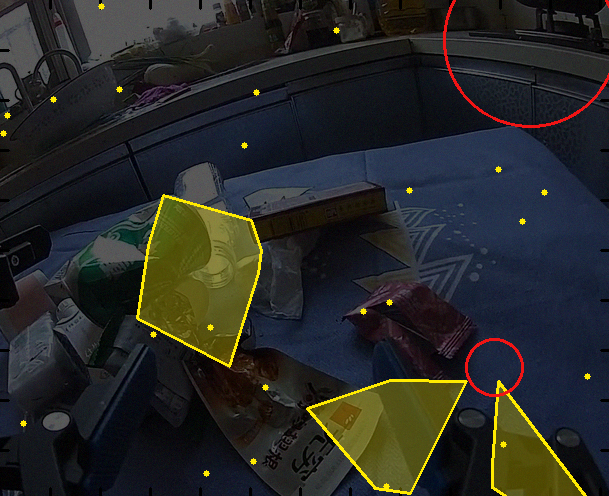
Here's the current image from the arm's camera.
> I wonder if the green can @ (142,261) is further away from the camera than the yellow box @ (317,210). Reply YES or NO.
NO.
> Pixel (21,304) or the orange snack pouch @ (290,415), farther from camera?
Pixel (21,304).
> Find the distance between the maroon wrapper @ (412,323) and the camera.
~21.9 cm.
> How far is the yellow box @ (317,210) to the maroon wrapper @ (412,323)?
~13.4 cm.
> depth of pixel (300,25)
~107.1 cm.
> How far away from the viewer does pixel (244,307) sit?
~29.9 cm.
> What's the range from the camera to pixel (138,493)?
~17.5 cm.
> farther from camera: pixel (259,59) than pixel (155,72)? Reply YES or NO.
YES.
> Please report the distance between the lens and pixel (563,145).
~55.9 cm.
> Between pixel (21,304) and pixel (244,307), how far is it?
~25.2 cm.
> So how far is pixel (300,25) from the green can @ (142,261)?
~114.6 cm.
